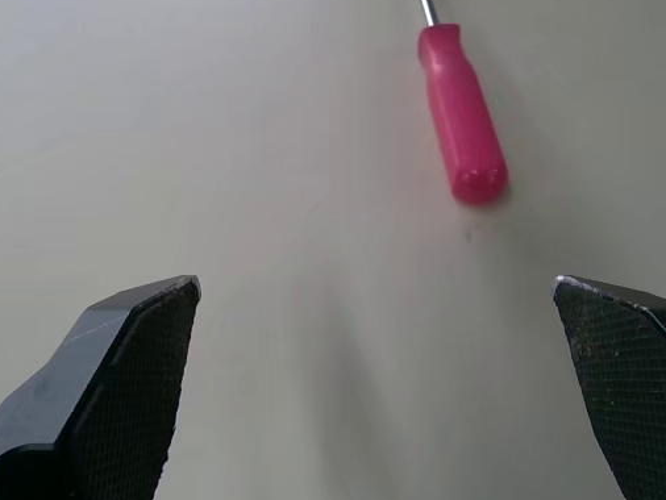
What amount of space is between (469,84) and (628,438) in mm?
151

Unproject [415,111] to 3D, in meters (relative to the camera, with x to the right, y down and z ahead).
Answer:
(0.033, -0.057, 0.210)

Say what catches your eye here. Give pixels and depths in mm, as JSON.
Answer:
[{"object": "pink screwdriver", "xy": [461, 109], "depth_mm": 192}]

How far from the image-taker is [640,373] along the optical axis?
7.5 cm

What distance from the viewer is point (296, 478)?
147mm

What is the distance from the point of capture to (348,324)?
6.76 inches

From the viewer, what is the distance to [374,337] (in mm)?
169

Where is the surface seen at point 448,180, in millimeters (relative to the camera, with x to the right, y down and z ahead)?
(43, -26, 195)

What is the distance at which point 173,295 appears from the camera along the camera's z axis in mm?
86

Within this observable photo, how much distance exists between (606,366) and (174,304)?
7.2 cm

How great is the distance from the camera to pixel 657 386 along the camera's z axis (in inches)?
2.79

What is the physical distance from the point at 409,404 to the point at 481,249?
0.197 ft

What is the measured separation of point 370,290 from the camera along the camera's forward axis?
177 millimetres

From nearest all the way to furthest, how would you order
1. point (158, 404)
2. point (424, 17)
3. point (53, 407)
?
1. point (53, 407)
2. point (158, 404)
3. point (424, 17)

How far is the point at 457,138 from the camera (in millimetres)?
187

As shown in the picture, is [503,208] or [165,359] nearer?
[165,359]
